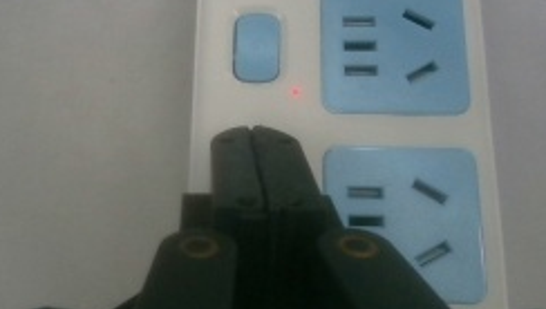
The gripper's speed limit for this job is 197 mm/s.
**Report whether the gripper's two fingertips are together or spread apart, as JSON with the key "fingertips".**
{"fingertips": "together"}

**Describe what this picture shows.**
A dark two-fingered gripper is held over a white power strip with blue socket panels, a blue switch and a small red light, on a plain grey surface.

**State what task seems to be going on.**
The gripper seems to be reaching to press the switch on a power strip.

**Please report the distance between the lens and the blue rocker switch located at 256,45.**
About 4.7 inches.

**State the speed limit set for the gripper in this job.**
The gripper's speed limit is 197 mm/s.

